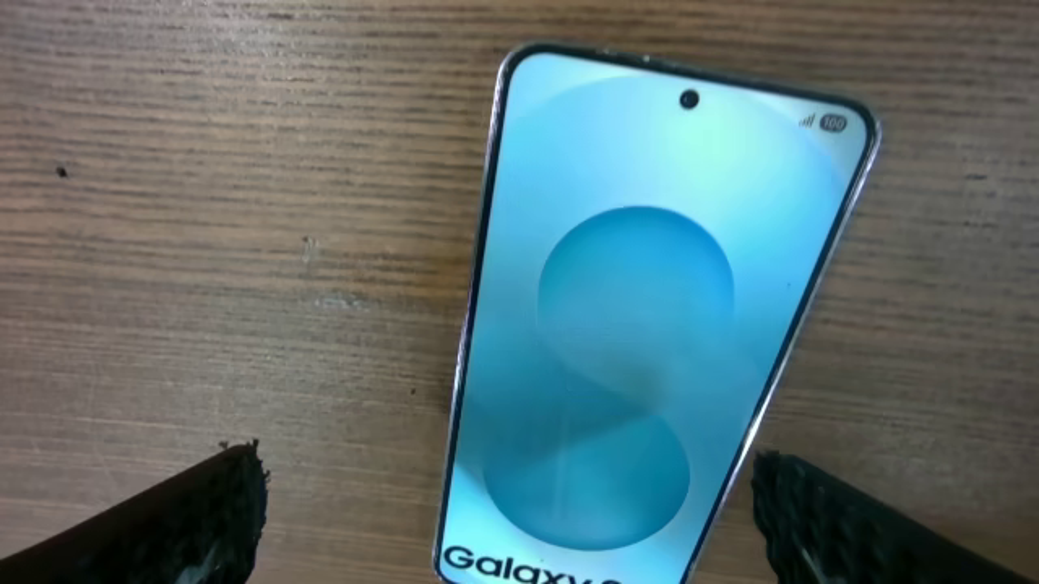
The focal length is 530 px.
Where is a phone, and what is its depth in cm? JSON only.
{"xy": [676, 172], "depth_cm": 10.1}
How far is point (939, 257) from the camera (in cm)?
11.1
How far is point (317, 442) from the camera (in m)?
0.146
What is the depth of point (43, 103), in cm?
11.6
